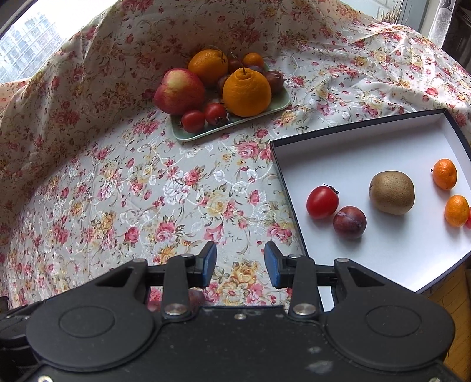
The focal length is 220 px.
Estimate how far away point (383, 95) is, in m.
0.287
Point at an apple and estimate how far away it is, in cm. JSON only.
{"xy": [180, 91], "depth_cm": 26.7}
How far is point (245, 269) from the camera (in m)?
0.229
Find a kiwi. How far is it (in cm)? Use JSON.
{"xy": [392, 192], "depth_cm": 19.4}
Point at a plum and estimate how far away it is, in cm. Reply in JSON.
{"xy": [349, 222], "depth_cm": 20.0}
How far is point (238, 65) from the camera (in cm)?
32.7
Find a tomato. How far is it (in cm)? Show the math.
Position in the image: (322, 202)
Edges: (310, 192), (334, 212)
Size in the image = sqrt((334 - 310)^2 + (212 - 192)^2) = 31 px
Real size ≈ 3.3 cm
Depth = focal length * real size / size in the image = 220 * 3.3 / 31 = 23.4 cm
